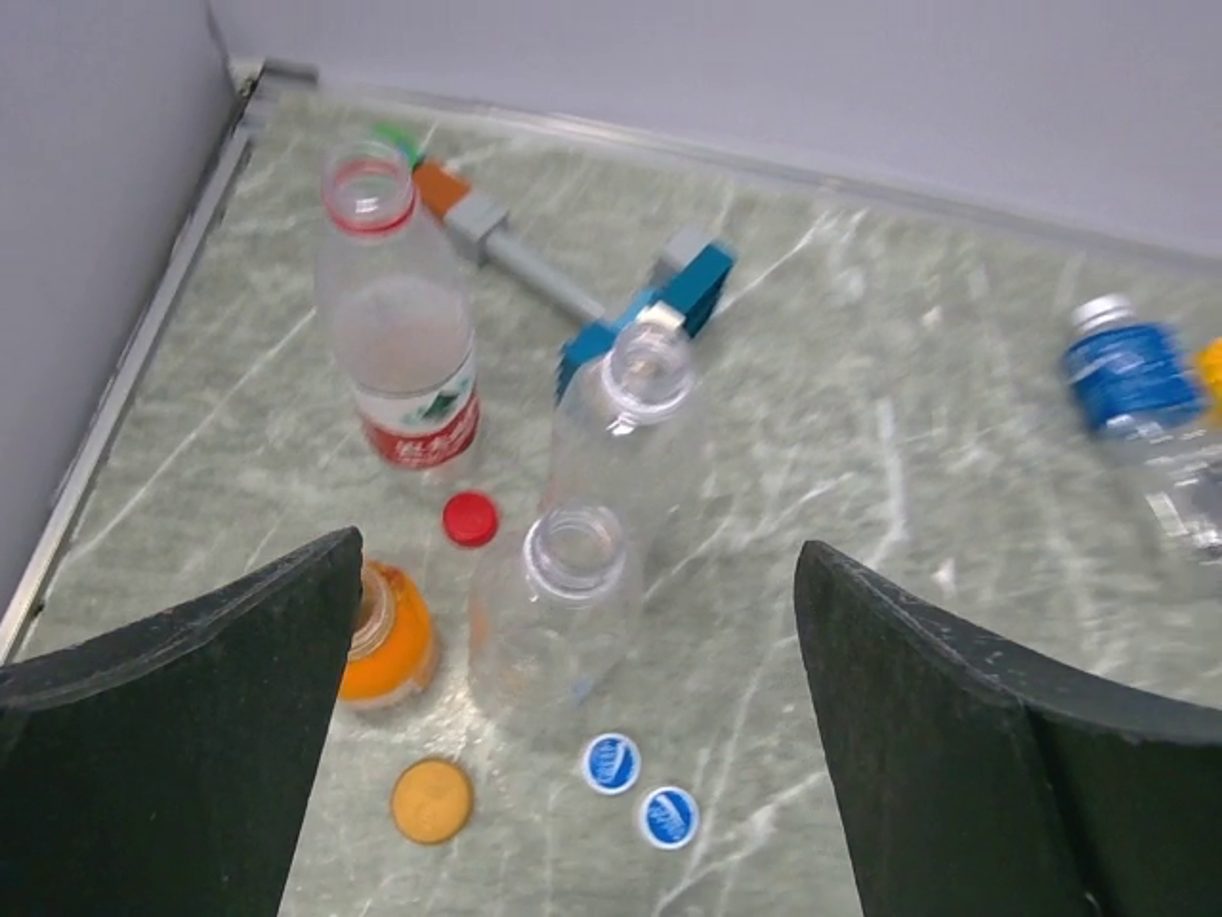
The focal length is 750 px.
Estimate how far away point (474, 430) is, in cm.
40.7
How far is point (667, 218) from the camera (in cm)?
54.9
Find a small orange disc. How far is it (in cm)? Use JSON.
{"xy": [434, 793], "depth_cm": 36.7}
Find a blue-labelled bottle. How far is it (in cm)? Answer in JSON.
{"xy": [1138, 392], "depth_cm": 48.4}
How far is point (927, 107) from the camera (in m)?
0.523
